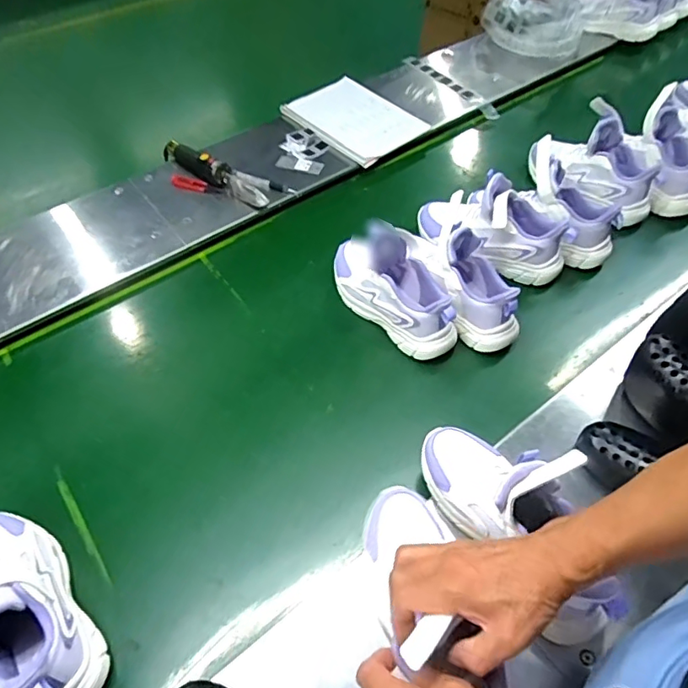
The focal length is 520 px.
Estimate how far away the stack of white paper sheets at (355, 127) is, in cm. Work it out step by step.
Opposite edges: (280, 108), (430, 127)
True size parallel to the image plane ≈ 31.8 cm
Size in the image = sqrt((430 - 280)^2 + (127 - 108)^2) = 151 px
Distance from the camera = focal length * true size / size in the image = 520 * 31.8 / 151 = 109.5 cm
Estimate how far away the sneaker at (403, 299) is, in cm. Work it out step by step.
Opposite edges: (348, 239), (441, 355)
True size parallel to the image plane ≈ 22.1 cm
Size in the image = sqrt((441 - 348)^2 + (355 - 239)^2) = 149 px
Distance from the camera = focal length * true size / size in the image = 520 * 22.1 / 149 = 77.1 cm
